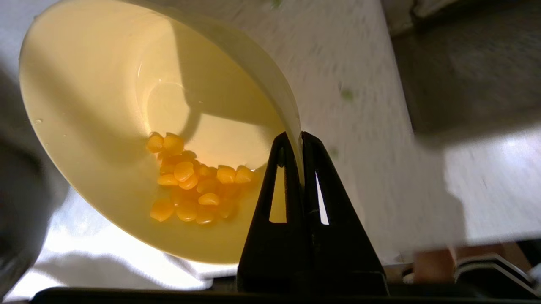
Quick one: the surface at 163,189 or the surface at 162,37, which is farther out from the camera?
Answer:
surface at 163,189
What's the camera's distance to the surface at 75,157 in cm? Roughly is fine.
Answer:
14
Kindly provide the distance between the pale yellow bowl seen at 106,106 and the surface at 181,193. [cm] Roughly is fine.
Answer:
7
Would you say the pale yellow bowl seen at 106,106 lies more than 8.6 cm from where the camera is? (yes/no)
Answer:
Yes
What's the distance from my viewpoint to the surface at 98,137 in cm? Roughly is fine.
Answer:
15
depth check: the surface at 153,178 beyond the surface at 93,181? (yes/no)
Answer:
Yes
What's the range from the camera to the surface at 181,193 in cm? Roughly is fine.
Answer:
17
